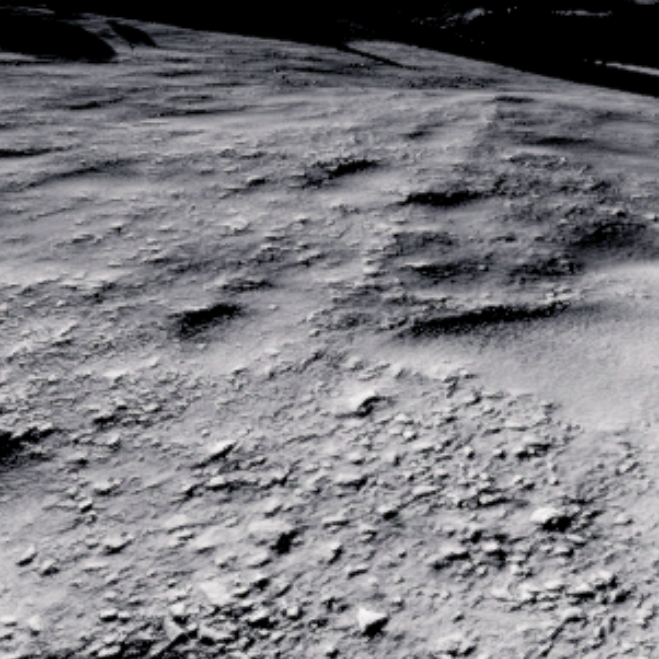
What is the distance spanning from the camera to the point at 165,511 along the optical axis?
226cm

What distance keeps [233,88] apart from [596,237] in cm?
651

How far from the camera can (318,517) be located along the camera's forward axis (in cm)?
218

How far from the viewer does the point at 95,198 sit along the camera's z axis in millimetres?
5179

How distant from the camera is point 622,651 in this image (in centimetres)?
171

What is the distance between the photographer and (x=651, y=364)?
2852 millimetres

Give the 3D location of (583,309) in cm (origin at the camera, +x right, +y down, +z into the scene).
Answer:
(125, -11, 345)

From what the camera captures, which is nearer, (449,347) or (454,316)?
(449,347)

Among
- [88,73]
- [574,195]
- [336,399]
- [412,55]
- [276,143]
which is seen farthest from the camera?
[412,55]

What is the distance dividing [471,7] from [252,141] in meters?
65.4

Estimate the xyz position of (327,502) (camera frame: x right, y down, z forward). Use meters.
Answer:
(-0.01, 0.51, 2.24)

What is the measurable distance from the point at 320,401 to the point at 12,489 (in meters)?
1.10

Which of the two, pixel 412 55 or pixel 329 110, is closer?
pixel 329 110

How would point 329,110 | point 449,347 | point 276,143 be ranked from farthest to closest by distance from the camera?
point 329,110, point 276,143, point 449,347

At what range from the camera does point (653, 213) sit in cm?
510

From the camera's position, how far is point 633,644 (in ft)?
5.67

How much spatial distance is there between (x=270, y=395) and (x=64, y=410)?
790 millimetres

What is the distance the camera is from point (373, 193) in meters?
5.17

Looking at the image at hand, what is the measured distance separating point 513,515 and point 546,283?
206 centimetres

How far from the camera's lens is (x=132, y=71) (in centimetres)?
1018

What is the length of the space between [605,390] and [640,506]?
25.7 inches

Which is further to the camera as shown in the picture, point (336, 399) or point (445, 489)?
point (336, 399)

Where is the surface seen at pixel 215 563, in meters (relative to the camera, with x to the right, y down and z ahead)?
(-0.31, 0.63, 2.05)
